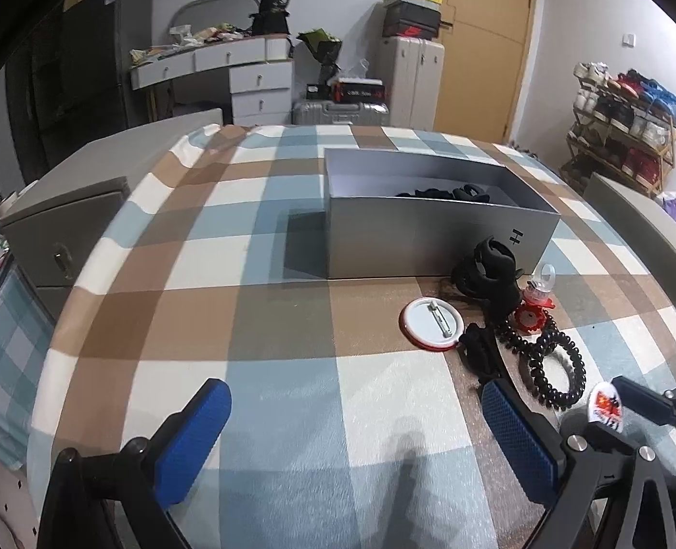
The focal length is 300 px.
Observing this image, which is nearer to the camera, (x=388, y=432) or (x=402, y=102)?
(x=388, y=432)

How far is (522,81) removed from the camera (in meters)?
1.67

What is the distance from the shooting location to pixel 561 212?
33.6cm

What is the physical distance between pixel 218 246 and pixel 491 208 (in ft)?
0.70

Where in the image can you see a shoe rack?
(624, 124)

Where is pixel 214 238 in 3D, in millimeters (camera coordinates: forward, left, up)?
(246, 109, 33)

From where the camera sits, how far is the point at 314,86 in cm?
133.6

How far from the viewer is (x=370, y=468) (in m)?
0.12

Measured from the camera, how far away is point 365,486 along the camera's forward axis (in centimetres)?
10.9

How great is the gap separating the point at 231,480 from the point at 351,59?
2201 millimetres

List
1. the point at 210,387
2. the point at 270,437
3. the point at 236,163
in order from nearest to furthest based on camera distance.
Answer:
the point at 210,387, the point at 270,437, the point at 236,163

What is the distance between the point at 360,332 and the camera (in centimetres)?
17.6

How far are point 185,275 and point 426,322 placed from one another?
181mm

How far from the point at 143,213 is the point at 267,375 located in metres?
0.25

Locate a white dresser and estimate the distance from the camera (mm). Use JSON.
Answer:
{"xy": [254, 73], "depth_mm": 1292}

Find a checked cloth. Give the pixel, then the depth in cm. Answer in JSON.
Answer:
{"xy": [278, 393], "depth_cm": 14.5}

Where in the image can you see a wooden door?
(485, 42)

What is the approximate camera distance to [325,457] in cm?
12.0

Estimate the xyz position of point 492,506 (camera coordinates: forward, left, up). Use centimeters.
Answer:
(9.5, -7.3, -11.1)

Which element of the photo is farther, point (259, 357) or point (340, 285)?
point (340, 285)

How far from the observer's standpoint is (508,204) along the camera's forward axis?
0.25 metres
